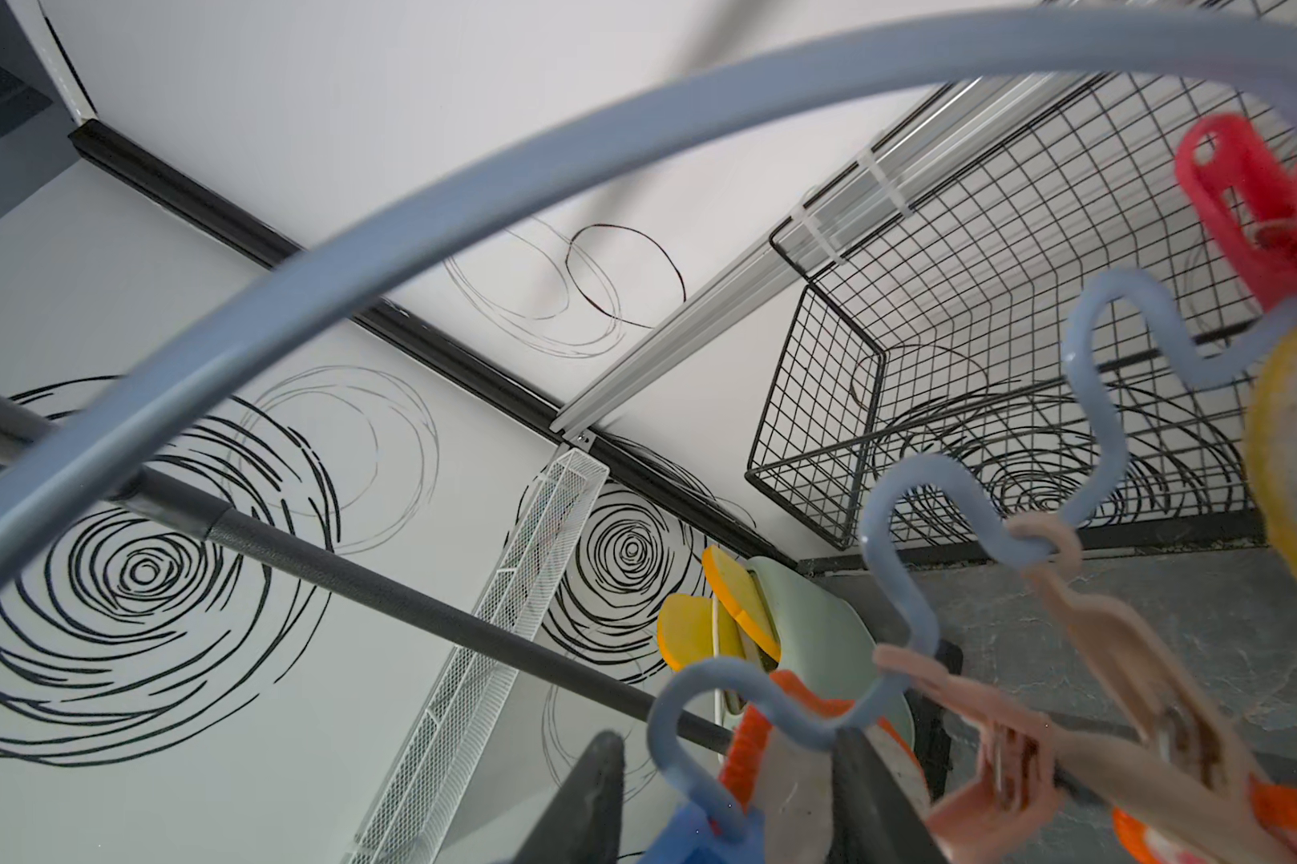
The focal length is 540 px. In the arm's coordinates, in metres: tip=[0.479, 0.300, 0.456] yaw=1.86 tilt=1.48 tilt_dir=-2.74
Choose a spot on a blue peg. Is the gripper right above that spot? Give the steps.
Blue peg: pixel (697, 862)
Going straight down, the gripper lands at: (731, 740)
Offset right in the picture ≈ -0.013 m
Offset up in the picture ≈ -0.013 m
Picture right, in the arm's axes = (cos(yaw), sin(yaw)) = (cos(1.86), sin(1.86)) = (-0.285, 0.958)
Picture up, in the arm's axes = (-sin(yaw), cos(yaw)) = (-0.958, -0.285)
Move = offset right × picture right + offset up × picture up = -0.013 × (-0.285, 0.958) + (-0.013) × (-0.958, -0.285) = (0.016, -0.009) m
New position = tip + move = (0.479, 0.300) + (0.016, -0.009) = (0.495, 0.291) m
Distance to move = √(0.016² + (-0.009)²) = 0.018 m
Lined up (within 0.02 m)? 0.018 < 0.02, so yes
